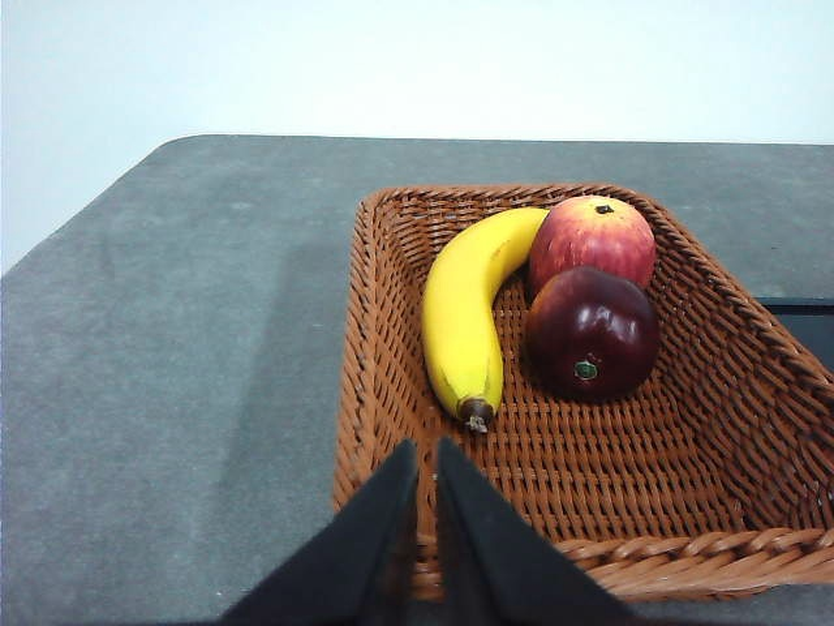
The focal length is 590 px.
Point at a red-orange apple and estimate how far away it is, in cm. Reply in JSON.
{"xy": [593, 243], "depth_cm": 32.6}
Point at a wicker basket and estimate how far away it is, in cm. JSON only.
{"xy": [730, 429], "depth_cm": 27.1}
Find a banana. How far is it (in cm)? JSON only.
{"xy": [464, 312], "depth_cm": 30.6}
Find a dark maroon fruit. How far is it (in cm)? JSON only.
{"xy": [588, 333], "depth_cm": 28.0}
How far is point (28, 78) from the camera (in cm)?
67.1
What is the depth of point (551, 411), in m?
0.305
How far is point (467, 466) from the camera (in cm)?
10.7
